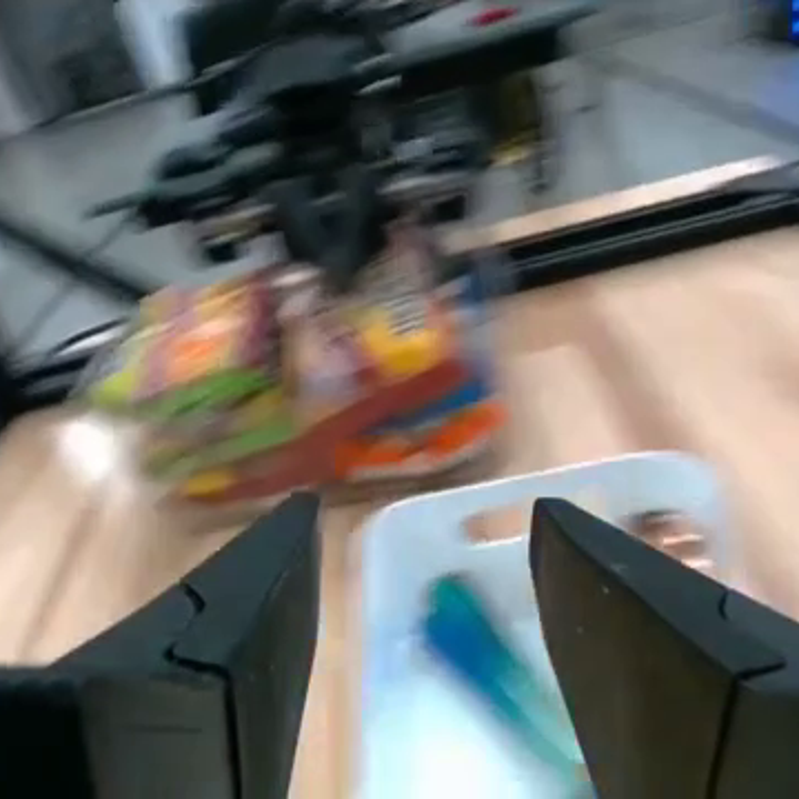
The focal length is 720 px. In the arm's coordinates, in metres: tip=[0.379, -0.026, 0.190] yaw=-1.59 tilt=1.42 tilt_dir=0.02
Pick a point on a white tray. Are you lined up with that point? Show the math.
White tray: at (433, 753)
Where the gripper would land if it went straight down: below the picture
Gap right in the picture ~ -0.032 m
Gap up in the picture ~ 0.098 m
Picture right, in the arm's axes = (cos(yaw), sin(yaw)) = (cos(-1.59), sin(-1.59)) = (-0.019, -1.000)
Picture up, in the arm's axes = (-sin(yaw), cos(yaw)) = (1.000, -0.019)
Move = gap right * picture right + gap up * picture up = -0.032 * (-0.019, -1.000) + 0.098 * (1.000, -0.019) = (0.099, 0.030) m
New position = tip + move = (0.379, -0.026) + (0.099, 0.030) = (0.478, 0.004) m
Length of the move = sqrt(0.099**2 + 0.030**2) = 0.103 m
Lined up (within 0.02 m)? 0.103 >= 0.02, so no
